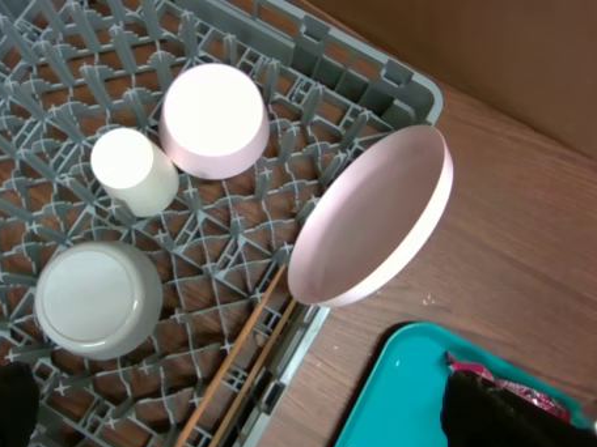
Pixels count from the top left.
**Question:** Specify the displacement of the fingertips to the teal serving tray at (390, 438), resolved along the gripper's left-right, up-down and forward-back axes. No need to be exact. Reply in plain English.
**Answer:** The displacement from the fingertips to the teal serving tray in the end-effector frame is 16 centimeters to the right, 32 centimeters down and 24 centimeters forward.

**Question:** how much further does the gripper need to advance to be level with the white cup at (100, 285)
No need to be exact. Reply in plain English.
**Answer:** In the gripper's forward direction, the gap from the tips to the white cup at (100, 285) measures 25 centimeters.

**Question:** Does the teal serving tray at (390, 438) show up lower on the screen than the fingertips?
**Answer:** Yes.

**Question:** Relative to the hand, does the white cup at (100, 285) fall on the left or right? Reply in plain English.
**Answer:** Relative to the end effector, the white cup at (100, 285) falls on the left.

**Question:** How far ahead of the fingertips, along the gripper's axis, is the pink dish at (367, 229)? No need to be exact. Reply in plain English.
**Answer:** The pink dish at (367, 229) lies ahead of the gripper tips, along the gripper axis, by 28 centimeters.

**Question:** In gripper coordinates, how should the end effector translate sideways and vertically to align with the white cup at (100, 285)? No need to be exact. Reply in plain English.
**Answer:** The in-plane displacement from the gripper axis to the white cup at (100, 285) amounts to 13 centimeters to the left and 13 centimeters down.

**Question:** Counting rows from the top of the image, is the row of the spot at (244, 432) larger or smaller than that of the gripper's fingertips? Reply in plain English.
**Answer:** The row number is larger for the spot at (244, 432).

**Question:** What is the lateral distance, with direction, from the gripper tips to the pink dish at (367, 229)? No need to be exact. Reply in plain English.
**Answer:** The lateral move that lines the hand up with the pink dish at (367, 229) is 11 centimeters to the right.

